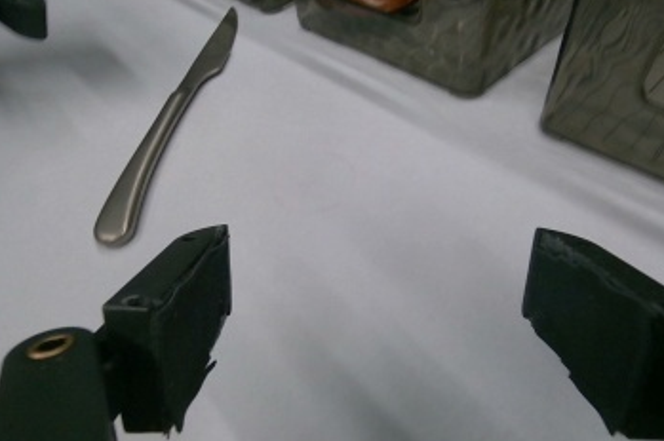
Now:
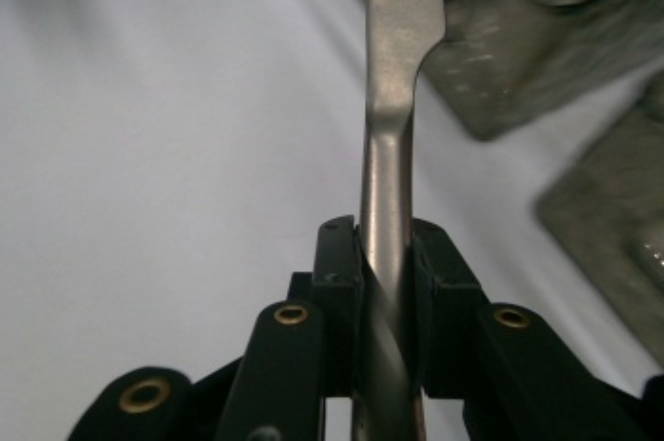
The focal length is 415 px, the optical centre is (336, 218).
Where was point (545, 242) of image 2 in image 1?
[567, 149]
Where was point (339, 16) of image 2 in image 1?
[316, 55]
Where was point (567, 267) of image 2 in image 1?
[598, 160]
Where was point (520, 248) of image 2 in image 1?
[547, 159]
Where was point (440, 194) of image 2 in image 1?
[454, 142]
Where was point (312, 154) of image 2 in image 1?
[327, 146]
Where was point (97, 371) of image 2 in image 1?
hidden
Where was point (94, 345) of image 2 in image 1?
hidden
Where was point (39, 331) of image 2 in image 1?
hidden
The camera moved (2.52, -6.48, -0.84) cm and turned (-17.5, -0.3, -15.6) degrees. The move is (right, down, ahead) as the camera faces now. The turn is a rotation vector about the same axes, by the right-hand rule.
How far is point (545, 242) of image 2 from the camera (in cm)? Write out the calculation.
In image 1: (567, 149)
Lens distortion: small
Without the rotation = (567, 149) rotated by (17.5, 0.3, 15.6) degrees = (617, 83)
Parallax in y = 83 - 242 = -159 px
Pixels from centre = 83 - 218 = -135 px
Depth = (focal length * move down - pixels from centre * move ahead) / parallax = (415 * (-6.48) - (-135) * (-0.84)) / (-159) = (-2689.2 - 113.4) / (-159) = -2802.6 / (-159) = 17.6 cm
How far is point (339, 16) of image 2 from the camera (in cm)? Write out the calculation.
In image 1: (316, 55)
Lens distortion: small
Without the rotation = (316, 55) rotated by (17.5, 0.3, 15.6) degrees = (387, -115)
Parallax in y = -115 - 16 = -131 px
Pixels from centre = -115 - 218 = -333 px
Depth = (focal length * move down - pixels from centre * move ahead) / parallax = (415 * (-6.48) - (-333) * (-0.84)) / (-131) = (-2689.2 - 279.72) / (-131) = -2968.92 / (-131) = 22.7 cm
